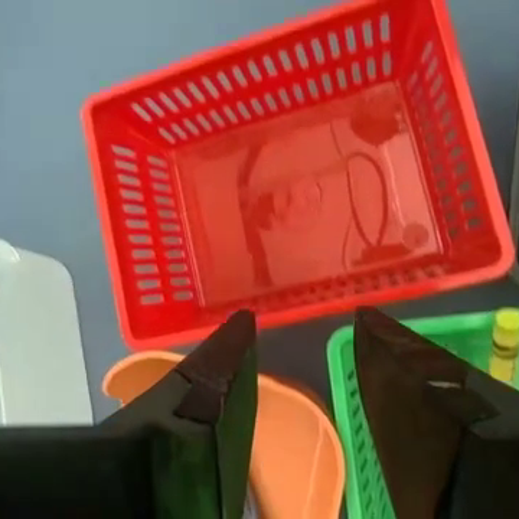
Horizontal move in the image needed to bring the red tray at 297,189 to the yellow crayon: right.
the depth move for the red tray at 297,189 to reach the yellow crayon, relative to the camera, is closer
The vertical direction in the picture that takes the red tray at 297,189 to the yellow crayon is down.
